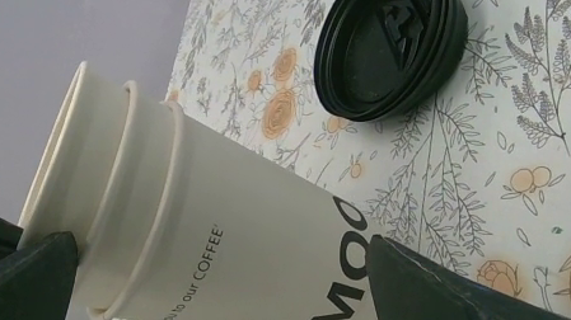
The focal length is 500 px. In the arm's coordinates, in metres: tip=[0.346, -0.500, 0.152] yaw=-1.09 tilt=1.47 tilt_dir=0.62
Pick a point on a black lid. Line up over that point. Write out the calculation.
Black lid: pixel (392, 41)
Spot straight below the gripper: (467, 315)
Offset right in the image ≈ 0.006 m (measured in the arm's xy plane; from this camera angle, the point appears left of the landing spot)
Offset up in the image ≈ 0.142 m
Image right, in the arm's axes = (cos(yaw), sin(yaw)) = (cos(-1.09), sin(-1.09)) = (0.462, -0.887)
Image up, in the arm's axes = (-sin(yaw), cos(yaw)) = (0.887, 0.462)
Move = offset right × image right + offset up × image up = 0.006 × (0.462, -0.887) + 0.142 × (0.887, 0.462) = (0.129, 0.060) m
New position = tip + move = (0.346, -0.500) + (0.129, 0.060) = (0.475, -0.440) m
Length of the move = √(0.129² + 0.060²) = 0.142 m
Already lined up (within 0.02 m)? 0.142 ≥ 0.02, so no
